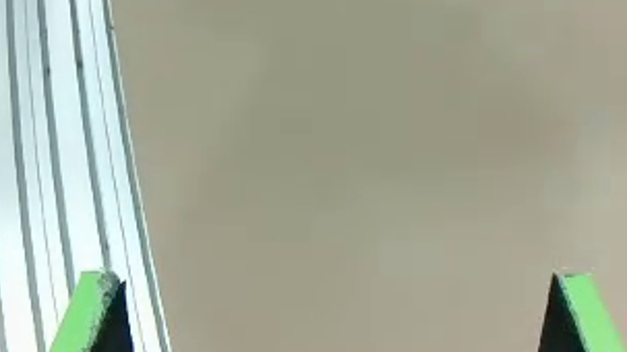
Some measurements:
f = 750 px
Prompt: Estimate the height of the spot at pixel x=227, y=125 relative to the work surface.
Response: 0.0 centimeters

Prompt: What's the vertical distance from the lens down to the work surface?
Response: 38.9 centimeters

